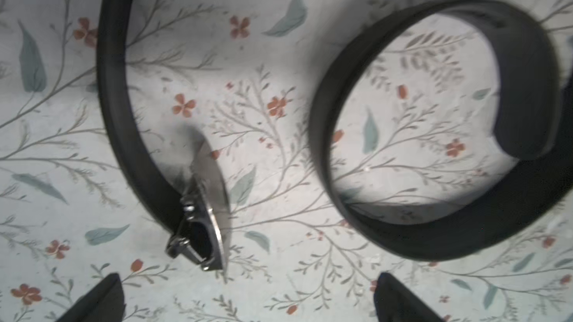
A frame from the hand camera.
Sliding the metal buckle located at (202, 213) over to the tightly coiled black belt located at (542, 133) would move it in the image in this vertical direction: up.
Horizontally in the image, the tightly coiled black belt located at (542, 133) is, relative to the metal buckle located at (202, 213), to the right.
